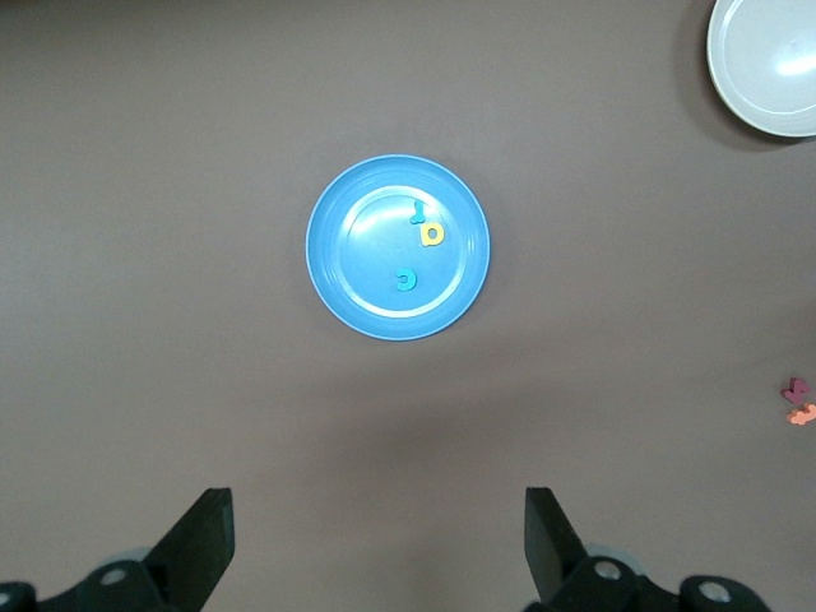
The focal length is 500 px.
> I need the distance from the fingertips to the blue plate near column 398, row 239.
40.8 cm.
